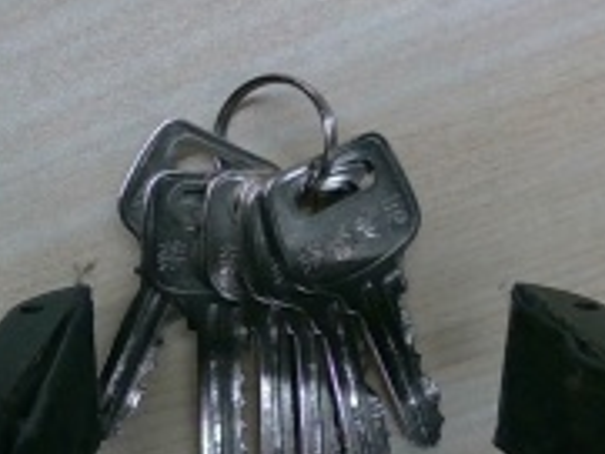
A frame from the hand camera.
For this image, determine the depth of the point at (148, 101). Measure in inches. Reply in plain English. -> The point at (148, 101) sits 4.6 in from the camera.
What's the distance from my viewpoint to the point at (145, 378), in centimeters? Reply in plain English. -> The distance from the camera to the point at (145, 378) is 11.8 cm.
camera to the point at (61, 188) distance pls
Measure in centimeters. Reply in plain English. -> From where the picture was taken, the point at (61, 188) is about 11.5 cm away.
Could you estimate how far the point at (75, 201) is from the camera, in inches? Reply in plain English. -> In this image, the depth of the point at (75, 201) is roughly 4.5 in.
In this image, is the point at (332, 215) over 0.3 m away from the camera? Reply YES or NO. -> NO.
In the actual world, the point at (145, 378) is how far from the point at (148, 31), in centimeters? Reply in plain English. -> Between the point at (145, 378) and the point at (148, 31), the distance is 5.6 cm.
